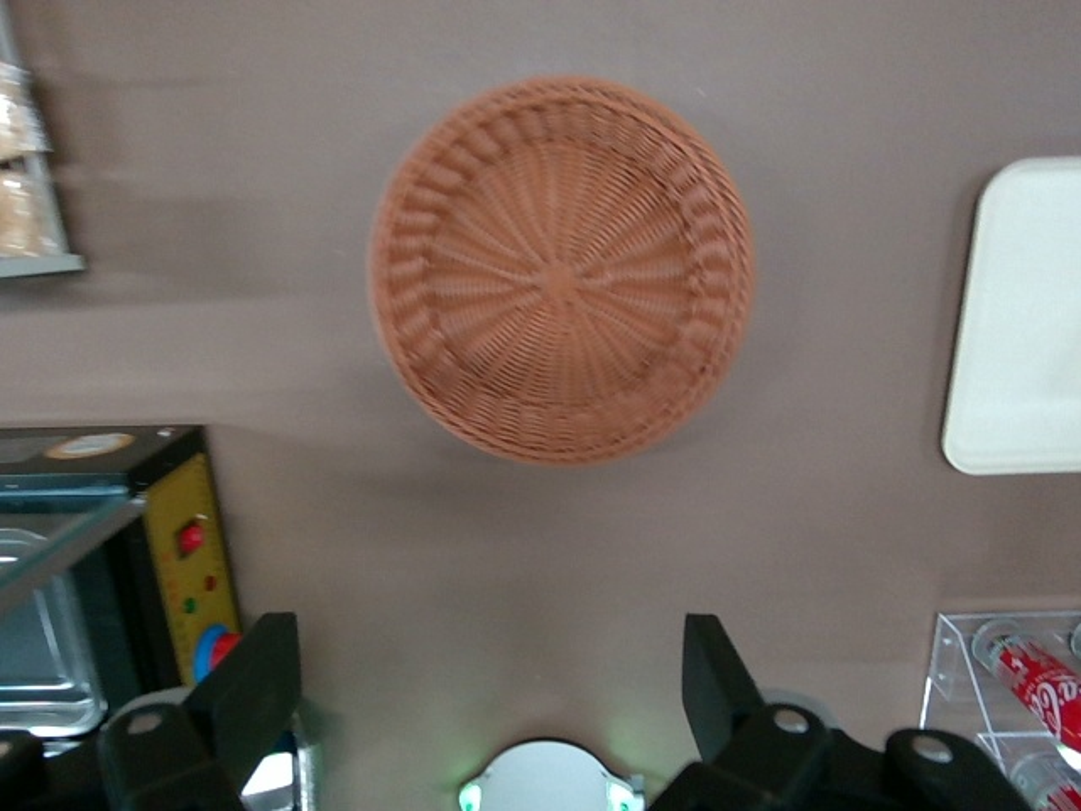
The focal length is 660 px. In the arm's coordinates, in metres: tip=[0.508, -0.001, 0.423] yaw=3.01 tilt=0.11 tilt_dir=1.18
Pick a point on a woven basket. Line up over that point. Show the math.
Woven basket: pixel (564, 266)
Where the gripper would land: (541, 346)
Error right in the image ≈ 0.020 m
Error up in the image ≈ 0.067 m
Image right, in the arm's axes = (cos(yaw), sin(yaw)) = (cos(3.01), sin(3.01)) = (-0.991, 0.131)
Image up, in the arm's axes = (-sin(yaw), cos(yaw)) = (-0.131, -0.991)
Move = error right × image right + error up × image up = 0.020 × (-0.991, 0.131) + 0.067 × (-0.131, -0.991) = (-0.029, -0.064) m
Goal = tip + move = (0.508, -0.001) + (-0.029, -0.064) = (0.479, -0.065) m
Length of the move = √((-0.029)² + (-0.064)²) = 0.070 m
Lined up to begin with (within 0.02 m)? 0.070 ≥ 0.02, so no
